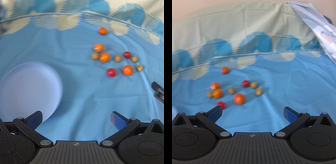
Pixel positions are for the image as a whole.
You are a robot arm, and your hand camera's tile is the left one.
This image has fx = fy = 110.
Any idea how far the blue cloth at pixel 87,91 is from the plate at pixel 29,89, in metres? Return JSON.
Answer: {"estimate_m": 0.174}
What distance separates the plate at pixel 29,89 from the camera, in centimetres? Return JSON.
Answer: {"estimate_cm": 28.3}
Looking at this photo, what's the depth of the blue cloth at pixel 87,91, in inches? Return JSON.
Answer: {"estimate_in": 12.3}
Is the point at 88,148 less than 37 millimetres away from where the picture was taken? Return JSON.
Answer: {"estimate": false}
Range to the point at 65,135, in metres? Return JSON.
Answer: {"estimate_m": 0.244}
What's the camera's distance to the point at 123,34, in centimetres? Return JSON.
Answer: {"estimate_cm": 50.2}
